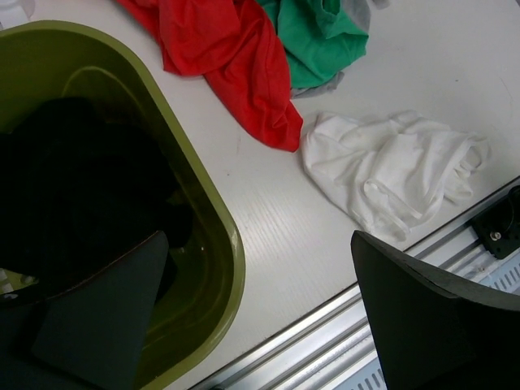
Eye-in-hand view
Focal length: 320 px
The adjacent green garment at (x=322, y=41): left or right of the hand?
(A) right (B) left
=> A
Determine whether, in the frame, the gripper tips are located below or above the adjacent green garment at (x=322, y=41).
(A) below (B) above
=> A
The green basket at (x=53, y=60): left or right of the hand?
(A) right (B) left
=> B
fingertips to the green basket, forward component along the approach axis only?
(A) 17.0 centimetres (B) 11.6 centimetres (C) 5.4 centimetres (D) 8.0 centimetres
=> A
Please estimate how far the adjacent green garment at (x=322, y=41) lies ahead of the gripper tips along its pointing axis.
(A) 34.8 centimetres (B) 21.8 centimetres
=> A
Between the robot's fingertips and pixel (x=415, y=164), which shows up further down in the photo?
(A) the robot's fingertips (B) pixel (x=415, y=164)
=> A
